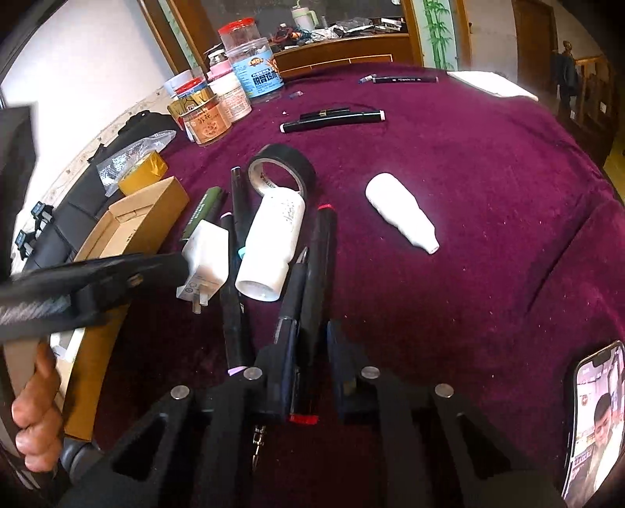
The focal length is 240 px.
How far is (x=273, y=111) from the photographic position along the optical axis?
15.69 inches

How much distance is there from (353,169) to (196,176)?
0.240 meters

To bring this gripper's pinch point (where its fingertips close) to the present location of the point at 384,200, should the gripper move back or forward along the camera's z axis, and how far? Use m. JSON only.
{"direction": "forward", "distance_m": 0.025}

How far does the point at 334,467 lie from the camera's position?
87 millimetres

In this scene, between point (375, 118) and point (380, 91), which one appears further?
point (380, 91)

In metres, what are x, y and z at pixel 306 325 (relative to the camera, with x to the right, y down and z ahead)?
(-0.003, 0.032, 0.120)

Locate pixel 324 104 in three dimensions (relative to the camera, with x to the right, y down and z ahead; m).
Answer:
(0.022, -0.276, 0.352)

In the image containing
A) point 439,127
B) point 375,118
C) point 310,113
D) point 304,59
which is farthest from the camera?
point 304,59

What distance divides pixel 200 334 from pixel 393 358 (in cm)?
13.0

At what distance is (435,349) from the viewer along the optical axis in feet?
0.359

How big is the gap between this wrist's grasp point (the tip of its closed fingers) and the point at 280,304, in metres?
0.031

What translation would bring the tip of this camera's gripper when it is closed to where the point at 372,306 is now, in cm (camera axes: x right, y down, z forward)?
(3.4, -1.1, 0.5)

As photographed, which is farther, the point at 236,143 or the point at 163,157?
the point at 163,157

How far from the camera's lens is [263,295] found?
0.145m

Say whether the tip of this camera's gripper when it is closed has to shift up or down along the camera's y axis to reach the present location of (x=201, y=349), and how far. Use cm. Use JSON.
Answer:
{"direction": "down", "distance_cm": 2.4}

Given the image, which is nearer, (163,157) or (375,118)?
(375,118)

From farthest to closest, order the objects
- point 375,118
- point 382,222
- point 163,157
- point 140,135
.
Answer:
point 140,135
point 163,157
point 375,118
point 382,222

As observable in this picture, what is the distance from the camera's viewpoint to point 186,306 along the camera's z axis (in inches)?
6.81

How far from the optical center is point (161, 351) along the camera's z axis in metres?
0.153

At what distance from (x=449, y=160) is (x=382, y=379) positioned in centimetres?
21.3

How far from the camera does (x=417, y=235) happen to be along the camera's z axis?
140 millimetres

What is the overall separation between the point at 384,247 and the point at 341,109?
0.240 metres

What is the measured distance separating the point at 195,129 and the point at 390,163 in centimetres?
36.5

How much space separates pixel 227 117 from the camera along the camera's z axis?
1.280ft

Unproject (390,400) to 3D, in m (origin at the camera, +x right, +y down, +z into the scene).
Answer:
(0.024, 0.043, 0.063)

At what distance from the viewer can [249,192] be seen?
23.2 cm

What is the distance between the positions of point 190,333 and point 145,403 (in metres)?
0.074
